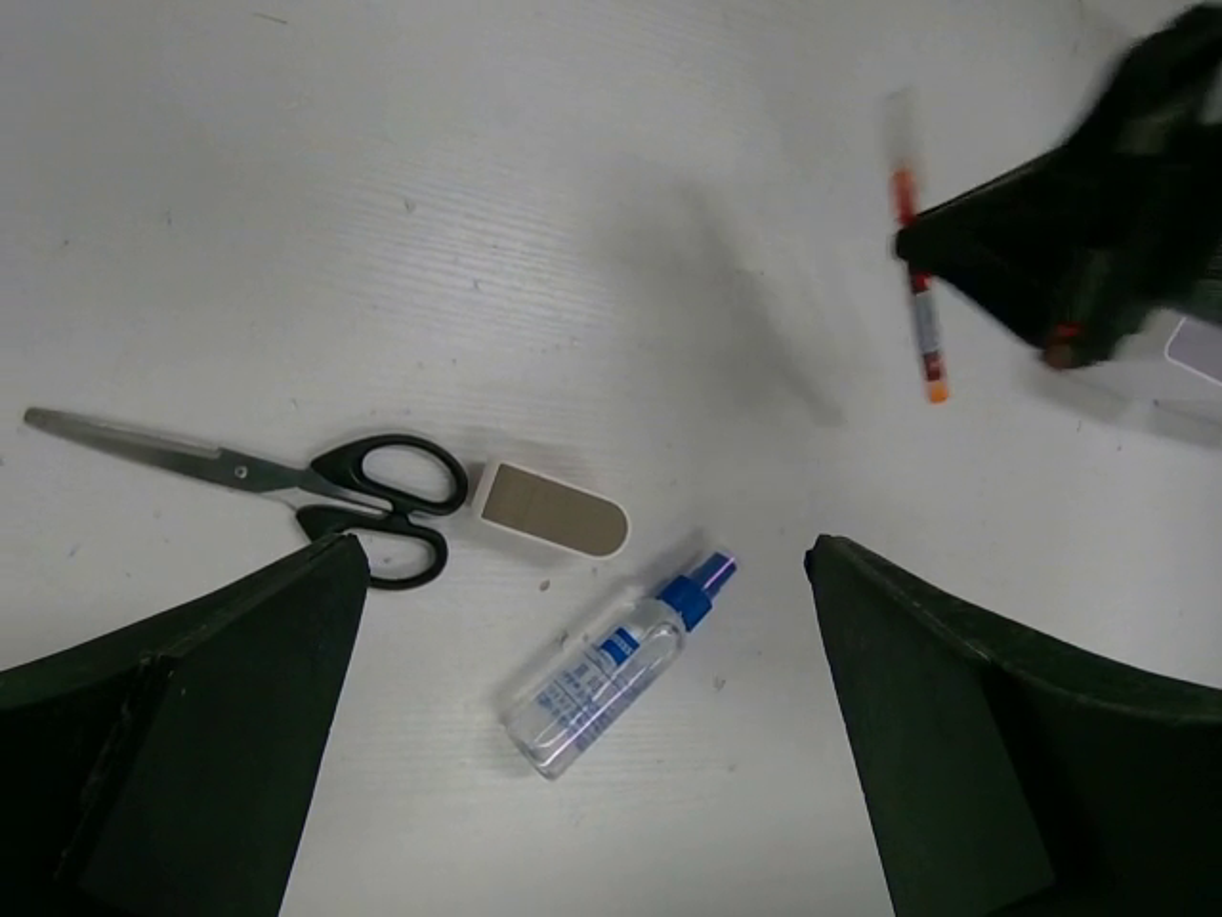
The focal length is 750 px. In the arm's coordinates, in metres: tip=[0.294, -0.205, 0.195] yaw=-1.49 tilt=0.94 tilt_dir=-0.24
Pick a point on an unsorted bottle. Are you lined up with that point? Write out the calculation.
Unsorted bottle: pixel (562, 717)
Where the gripper would land, going straight down: (437, 503)
Gap right in the picture ≈ 0.050 m
Gap up in the picture ≈ -0.092 m
Picture right, in the arm's axes = (cos(yaw), sin(yaw)) = (cos(-1.49), sin(-1.49)) = (0.081, -0.997)
Picture up, in the arm's axes = (-sin(yaw), cos(yaw)) = (0.997, 0.081)
Move = gap right × picture right + gap up × picture up = 0.050 × (0.081, -0.997) + (-0.092) × (0.997, 0.081) = (-0.088, -0.057) m
New position = tip + move = (0.294, -0.205) + (-0.088, -0.057) = (0.206, -0.262) m
Length of the move = √((-0.088)² + (-0.057)²) = 0.105 m
Lined up (within 0.02 m)? 0.105 ≥ 0.02, so no
